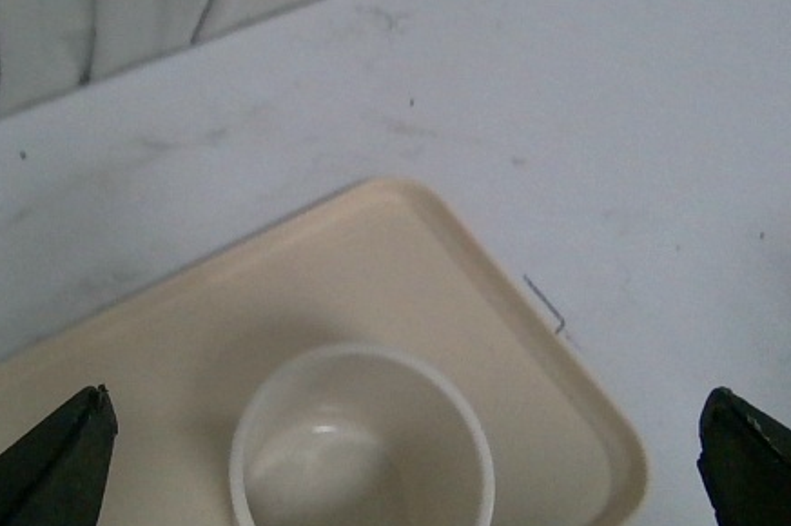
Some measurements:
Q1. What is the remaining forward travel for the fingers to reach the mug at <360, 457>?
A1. 0.162 m

